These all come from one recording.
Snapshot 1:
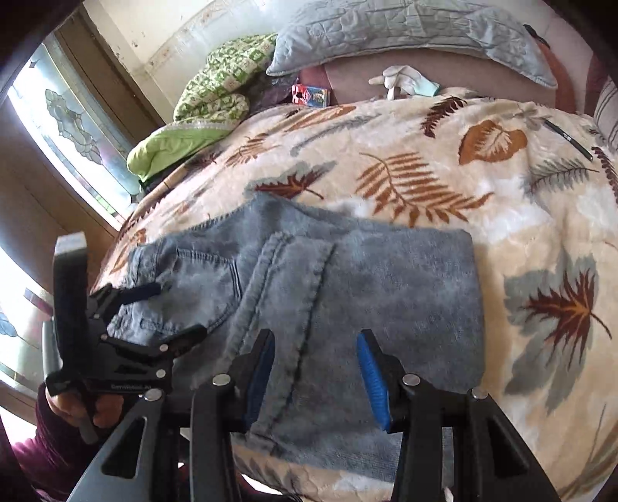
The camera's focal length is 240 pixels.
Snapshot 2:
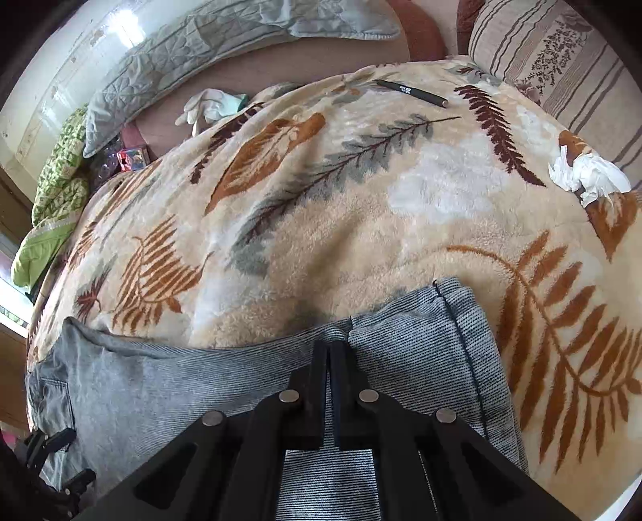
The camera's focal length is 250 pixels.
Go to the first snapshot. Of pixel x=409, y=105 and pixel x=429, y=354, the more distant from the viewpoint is pixel x=409, y=105.
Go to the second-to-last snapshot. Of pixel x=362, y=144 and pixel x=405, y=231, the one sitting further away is pixel x=362, y=144.
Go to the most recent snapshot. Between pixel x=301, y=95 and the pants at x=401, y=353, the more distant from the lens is pixel x=301, y=95.
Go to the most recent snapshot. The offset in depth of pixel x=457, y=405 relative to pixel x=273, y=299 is -0.042 meters.
